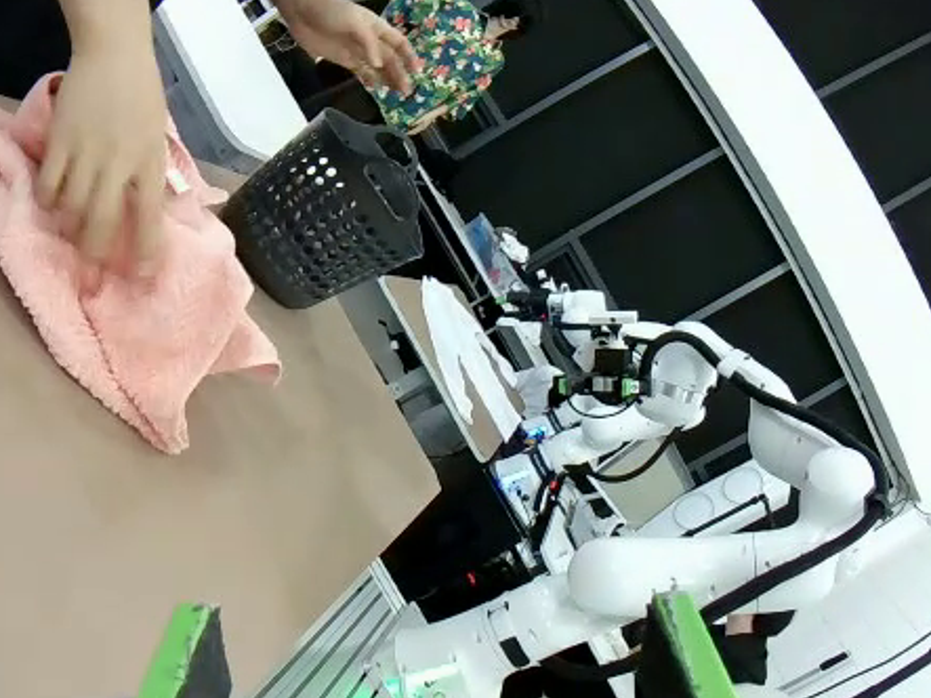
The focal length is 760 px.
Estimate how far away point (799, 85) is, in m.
4.11
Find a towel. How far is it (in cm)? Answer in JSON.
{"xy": [139, 339], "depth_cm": 60.5}
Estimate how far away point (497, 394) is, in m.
2.71
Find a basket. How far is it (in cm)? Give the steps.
Location: (322, 219)
Edges: (297, 137), (361, 281)
Span in pixels = √((361 - 297)² + (281 - 137)²) = 158 px
Actual span ≈ 21.1 cm
Depth = focal length × actual span / span in pixels = 760 × 21.1 / 158 = 101.5 cm
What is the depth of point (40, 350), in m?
0.53
